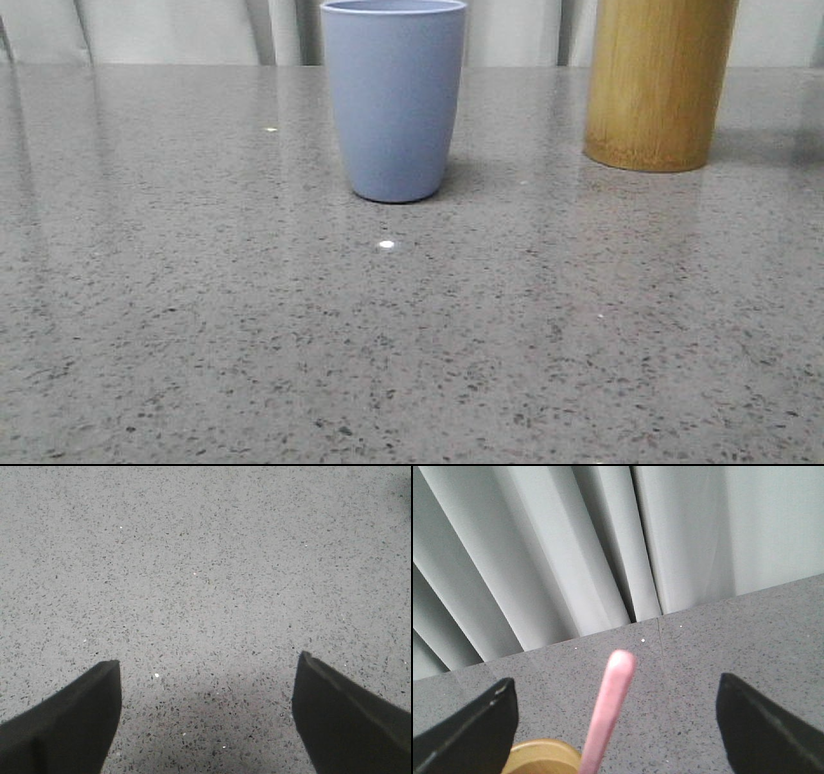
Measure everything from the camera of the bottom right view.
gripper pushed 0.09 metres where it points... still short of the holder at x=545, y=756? no
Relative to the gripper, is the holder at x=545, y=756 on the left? yes
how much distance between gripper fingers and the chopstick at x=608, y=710 3.0 centimetres
